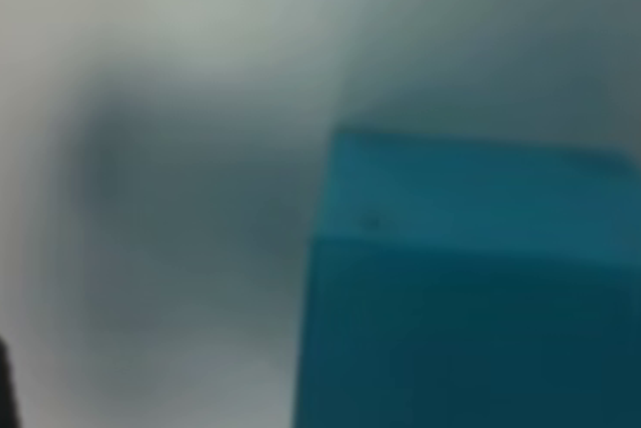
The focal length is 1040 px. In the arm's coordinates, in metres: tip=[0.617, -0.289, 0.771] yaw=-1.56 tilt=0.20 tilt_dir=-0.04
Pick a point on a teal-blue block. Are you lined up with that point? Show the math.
Teal-blue block: pixel (499, 330)
Where the gripper would land: (416, 380)
Offset right in the picture: about 0.007 m
Offset up in the picture: about 0.013 m
Picture right, in the arm's axes = (cos(yaw), sin(yaw)) = (cos(-1.56), sin(-1.56)) = (0.011, -1.000)
Picture up, in the arm's axes = (-sin(yaw), cos(yaw)) = (1.000, 0.011)
Move = offset right * picture right + offset up * picture up = 0.007 * (0.011, -1.000) + 0.013 * (1.000, 0.011) = (0.013, -0.007) m
New position = tip + move = (0.617, -0.289) + (0.013, -0.007) = (0.630, -0.296) m
Length of the move = sqrt(0.013^2 + (-0.007)^2) = 0.015 m
Lined up (within 0.02 m)? 0.015 < 0.02, so yes
